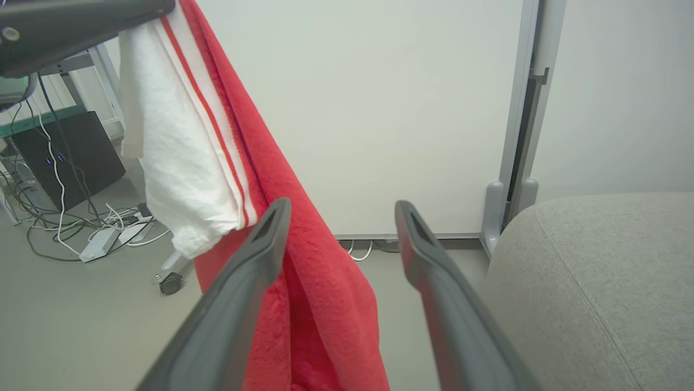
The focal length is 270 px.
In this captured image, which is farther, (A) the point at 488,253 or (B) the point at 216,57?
(A) the point at 488,253

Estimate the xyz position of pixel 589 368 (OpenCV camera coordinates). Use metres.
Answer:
(0.220, 0.157, 0.223)

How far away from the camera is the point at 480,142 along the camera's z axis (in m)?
0.61

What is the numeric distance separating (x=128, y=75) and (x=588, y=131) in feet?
2.60

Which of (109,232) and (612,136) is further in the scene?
(109,232)

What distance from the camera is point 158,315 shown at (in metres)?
0.73

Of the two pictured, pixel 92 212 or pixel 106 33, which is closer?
pixel 106 33

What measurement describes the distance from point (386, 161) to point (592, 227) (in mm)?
426

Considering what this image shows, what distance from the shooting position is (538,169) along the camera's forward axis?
633 millimetres

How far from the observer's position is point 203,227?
0.480ft

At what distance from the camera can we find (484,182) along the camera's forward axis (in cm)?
66.4

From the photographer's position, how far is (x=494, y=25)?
1.644ft

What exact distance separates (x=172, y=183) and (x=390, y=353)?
0.58 m

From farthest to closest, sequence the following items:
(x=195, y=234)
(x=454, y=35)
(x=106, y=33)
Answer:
(x=454, y=35) > (x=195, y=234) > (x=106, y=33)

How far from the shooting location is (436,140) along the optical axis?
0.63 metres

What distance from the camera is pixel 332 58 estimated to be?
0.57 m

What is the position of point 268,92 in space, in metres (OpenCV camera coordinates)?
(-0.180, -0.242, 0.631)

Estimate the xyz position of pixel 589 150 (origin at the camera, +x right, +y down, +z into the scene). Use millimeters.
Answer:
(565, -99, 589)

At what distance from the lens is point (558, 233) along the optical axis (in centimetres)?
34.1

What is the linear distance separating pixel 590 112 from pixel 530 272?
1.483 feet

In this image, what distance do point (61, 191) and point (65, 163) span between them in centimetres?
15.2

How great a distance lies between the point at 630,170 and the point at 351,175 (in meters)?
0.67

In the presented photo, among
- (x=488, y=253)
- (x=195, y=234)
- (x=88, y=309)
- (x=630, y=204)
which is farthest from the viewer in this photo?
(x=88, y=309)
